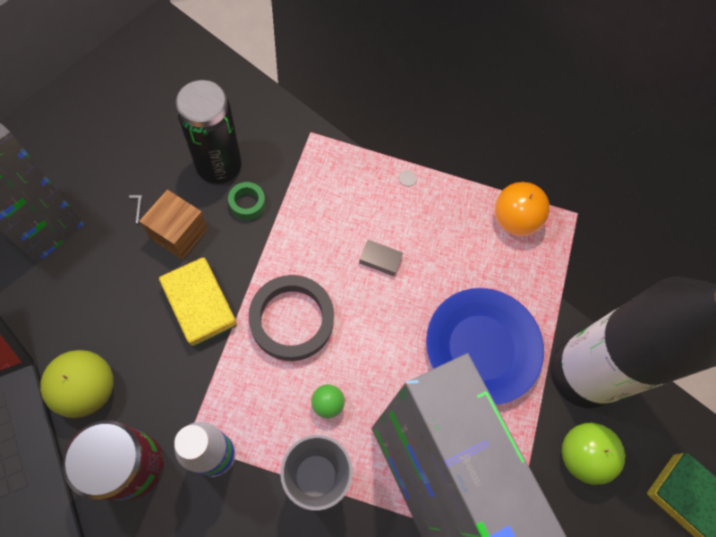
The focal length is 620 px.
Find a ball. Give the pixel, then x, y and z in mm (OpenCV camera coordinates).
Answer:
(328, 401), at (-34, 151, 704)

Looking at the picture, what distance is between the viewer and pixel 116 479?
59.6 centimetres

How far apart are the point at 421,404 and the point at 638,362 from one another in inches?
10.03

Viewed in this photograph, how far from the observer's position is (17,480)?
0.679m

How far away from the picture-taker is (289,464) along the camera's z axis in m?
0.648

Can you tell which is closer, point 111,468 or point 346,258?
point 111,468

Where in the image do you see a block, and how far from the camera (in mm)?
[380,258], 798 mm

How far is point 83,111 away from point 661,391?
858 millimetres

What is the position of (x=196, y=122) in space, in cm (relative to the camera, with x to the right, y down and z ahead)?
(-18.4, -16.7, 70.4)

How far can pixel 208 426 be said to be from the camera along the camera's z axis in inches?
24.19

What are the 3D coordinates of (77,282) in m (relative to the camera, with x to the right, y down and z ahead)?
(-0.352, 0.017, 0.777)

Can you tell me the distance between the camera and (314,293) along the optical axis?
766mm

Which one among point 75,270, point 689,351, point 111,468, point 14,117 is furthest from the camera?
point 14,117

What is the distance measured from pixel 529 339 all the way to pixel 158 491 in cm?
47.4

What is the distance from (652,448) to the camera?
2.468 ft

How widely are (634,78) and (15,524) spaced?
0.900 metres

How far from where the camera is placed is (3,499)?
0.672 meters

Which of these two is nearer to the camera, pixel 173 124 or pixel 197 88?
pixel 197 88

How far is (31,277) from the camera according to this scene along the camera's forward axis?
30.51 inches
